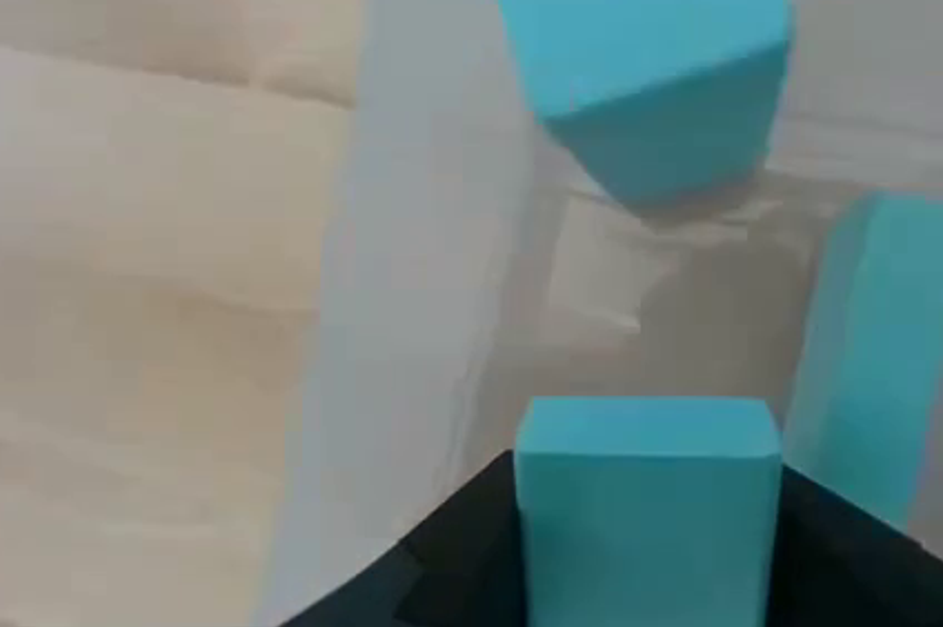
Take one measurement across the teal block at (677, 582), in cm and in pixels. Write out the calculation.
Real span ≈ 2.8 cm
Opposite edges: (525, 582), (768, 582)
Apparent span = 768 - 525 = 243 px
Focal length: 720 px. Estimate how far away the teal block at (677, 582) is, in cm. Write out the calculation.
Depth = focal length · real span / apparent span = 720 · 2.8 / 243 = 8.3 cm
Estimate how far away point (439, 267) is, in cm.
14.8
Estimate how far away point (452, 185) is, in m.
0.146
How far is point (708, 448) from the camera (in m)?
0.079
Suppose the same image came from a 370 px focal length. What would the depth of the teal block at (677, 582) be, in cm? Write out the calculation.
Depth = focal length · real span / apparent span = 370 · 2.8 / 243 = 4.3 cm
